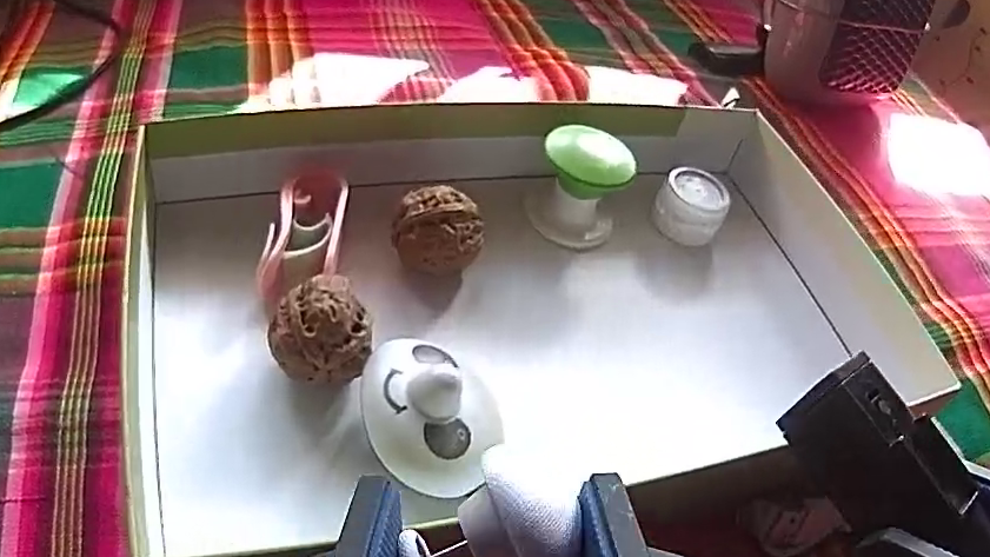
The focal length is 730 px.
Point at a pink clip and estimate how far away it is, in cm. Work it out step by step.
Pixel: (306, 237)
Edge pixels: (267, 235), (338, 247)
Size in pixels = √((338 − 267)² + (247 − 235)²) = 72 px
Physical size ≈ 2.3 cm
Depth = focal length × physical size ÷ size in pixels = 730 × 2.3 ÷ 72 = 23.3 cm
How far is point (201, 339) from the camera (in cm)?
20.1
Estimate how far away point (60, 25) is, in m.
0.313
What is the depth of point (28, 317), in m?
0.196
